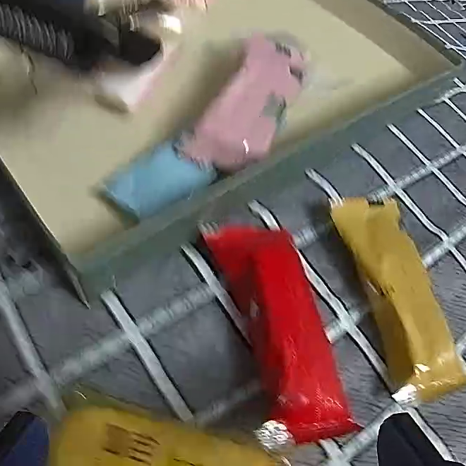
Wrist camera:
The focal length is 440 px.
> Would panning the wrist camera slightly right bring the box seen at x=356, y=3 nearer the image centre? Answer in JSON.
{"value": "yes"}
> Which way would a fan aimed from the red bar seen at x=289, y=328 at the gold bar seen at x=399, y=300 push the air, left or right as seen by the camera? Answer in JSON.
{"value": "right"}
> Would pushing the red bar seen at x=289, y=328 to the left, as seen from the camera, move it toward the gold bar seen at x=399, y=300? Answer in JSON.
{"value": "no"}
